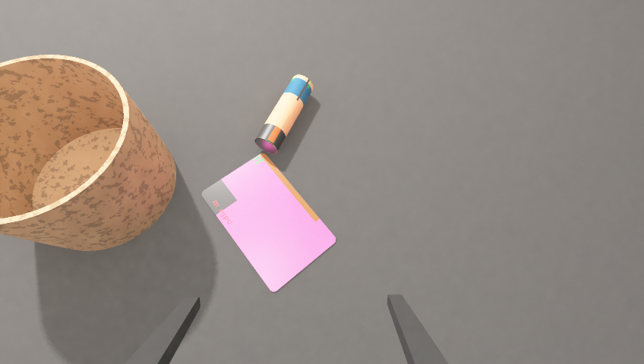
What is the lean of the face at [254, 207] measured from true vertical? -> approx. 90 degrees
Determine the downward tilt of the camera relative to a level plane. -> approx. 67 degrees
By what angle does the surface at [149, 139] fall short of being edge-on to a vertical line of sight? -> approx. 1 degree
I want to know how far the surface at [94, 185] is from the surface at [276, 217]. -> approx. 10.4cm
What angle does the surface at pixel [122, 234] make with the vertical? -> approx. 2 degrees
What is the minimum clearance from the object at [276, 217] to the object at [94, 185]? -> approx. 1.9cm
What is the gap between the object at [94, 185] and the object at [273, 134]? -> approx. 5.9cm
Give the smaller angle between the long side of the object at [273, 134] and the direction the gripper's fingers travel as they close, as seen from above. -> approx. 66 degrees
